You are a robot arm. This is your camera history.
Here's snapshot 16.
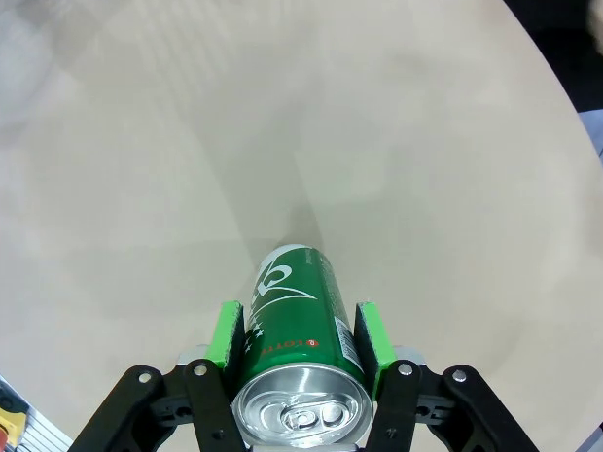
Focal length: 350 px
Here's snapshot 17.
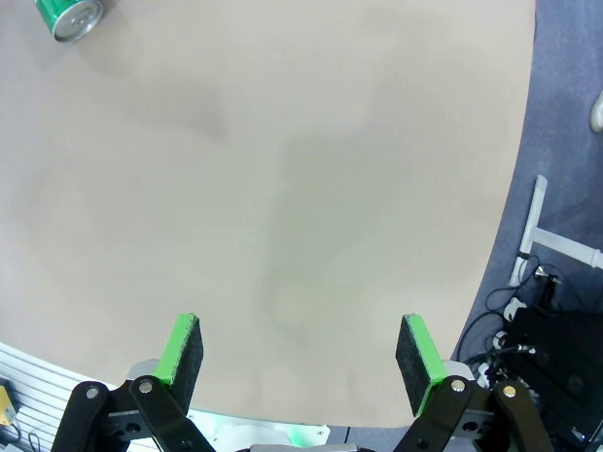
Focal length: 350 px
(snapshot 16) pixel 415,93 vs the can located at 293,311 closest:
the can located at 293,311
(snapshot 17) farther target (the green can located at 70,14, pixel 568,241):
pixel 568,241
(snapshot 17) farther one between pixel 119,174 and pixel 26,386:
pixel 26,386
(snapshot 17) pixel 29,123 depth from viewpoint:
26.3 cm
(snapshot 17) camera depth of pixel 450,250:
33.8 cm
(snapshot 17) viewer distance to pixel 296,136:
29.9 cm
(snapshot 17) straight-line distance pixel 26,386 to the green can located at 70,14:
62.1 cm
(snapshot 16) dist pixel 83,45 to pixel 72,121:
6.1 cm
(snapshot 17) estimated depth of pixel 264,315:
32.8 cm
